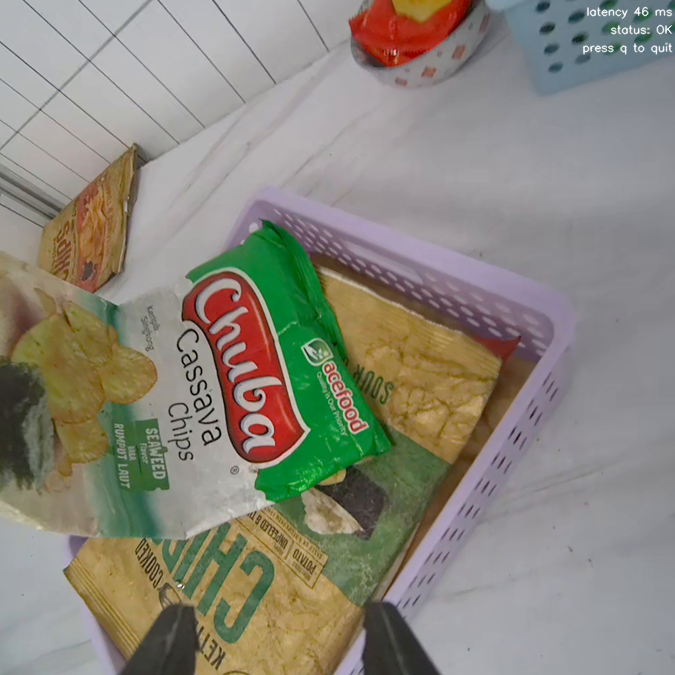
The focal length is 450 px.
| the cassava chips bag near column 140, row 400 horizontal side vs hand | left |
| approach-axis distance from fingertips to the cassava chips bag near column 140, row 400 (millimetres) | 184 |
